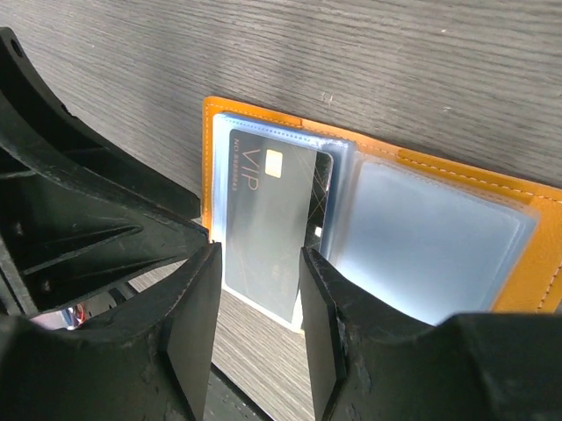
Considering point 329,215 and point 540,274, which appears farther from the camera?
point 329,215

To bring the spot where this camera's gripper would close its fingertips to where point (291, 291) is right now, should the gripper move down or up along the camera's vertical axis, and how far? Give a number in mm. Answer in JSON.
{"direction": "down", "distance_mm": 20}

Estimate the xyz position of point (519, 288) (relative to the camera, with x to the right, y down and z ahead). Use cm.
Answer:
(7.3, 2.4, 11.9)

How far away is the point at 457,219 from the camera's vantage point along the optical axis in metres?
0.124

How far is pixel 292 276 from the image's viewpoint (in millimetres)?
174

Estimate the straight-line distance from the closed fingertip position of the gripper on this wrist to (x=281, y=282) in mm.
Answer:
36

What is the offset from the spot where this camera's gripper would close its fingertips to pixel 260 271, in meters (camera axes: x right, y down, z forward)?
(-0.001, 0.013, 0.037)

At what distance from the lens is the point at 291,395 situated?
0.216m

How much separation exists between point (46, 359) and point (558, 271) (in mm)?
130

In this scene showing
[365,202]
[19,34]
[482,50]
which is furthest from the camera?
[19,34]

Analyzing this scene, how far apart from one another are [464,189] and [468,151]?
12 millimetres

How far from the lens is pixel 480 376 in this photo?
3.2 cm

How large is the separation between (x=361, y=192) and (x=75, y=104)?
0.811 ft

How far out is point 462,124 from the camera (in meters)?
0.123

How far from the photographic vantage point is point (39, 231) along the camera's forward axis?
148 millimetres

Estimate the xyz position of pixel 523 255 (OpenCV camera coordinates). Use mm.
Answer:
(72, 14, 116)

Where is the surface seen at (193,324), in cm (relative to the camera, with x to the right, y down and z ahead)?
(-2.2, 2.9, 9.4)

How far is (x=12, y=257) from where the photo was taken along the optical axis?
13.7 cm

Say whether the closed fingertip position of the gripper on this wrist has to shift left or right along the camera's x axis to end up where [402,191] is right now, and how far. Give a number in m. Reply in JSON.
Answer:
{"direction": "right", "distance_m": 0.052}

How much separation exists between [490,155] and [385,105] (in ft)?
0.125

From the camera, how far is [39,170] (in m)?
0.126

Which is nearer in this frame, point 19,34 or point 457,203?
point 457,203

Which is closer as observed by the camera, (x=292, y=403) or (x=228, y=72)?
(x=228, y=72)

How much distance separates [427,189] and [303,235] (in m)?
0.055

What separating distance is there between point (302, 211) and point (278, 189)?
0.015 meters

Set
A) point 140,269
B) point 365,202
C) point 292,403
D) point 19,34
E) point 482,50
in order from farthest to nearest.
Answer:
point 19,34
point 292,403
point 140,269
point 365,202
point 482,50

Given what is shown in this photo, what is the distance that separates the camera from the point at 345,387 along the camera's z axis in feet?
0.212
